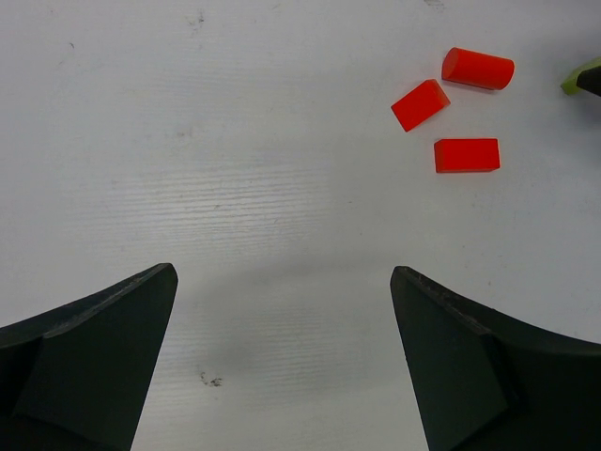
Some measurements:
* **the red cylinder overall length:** 5.5 centimetres
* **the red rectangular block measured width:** 2.7 centimetres
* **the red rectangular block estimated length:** 5.2 centimetres
